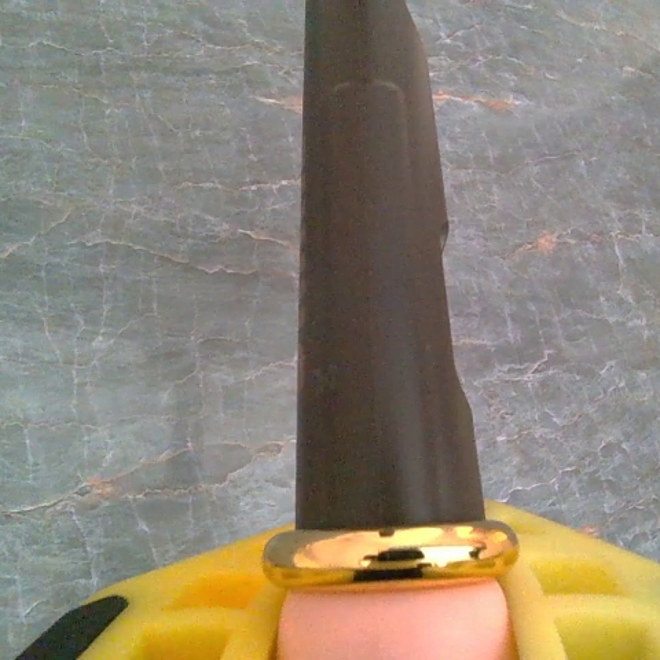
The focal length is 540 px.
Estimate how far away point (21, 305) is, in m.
0.206
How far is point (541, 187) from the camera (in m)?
0.348
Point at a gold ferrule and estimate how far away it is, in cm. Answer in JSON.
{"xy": [464, 550], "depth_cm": 5.7}
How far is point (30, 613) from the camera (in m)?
0.180
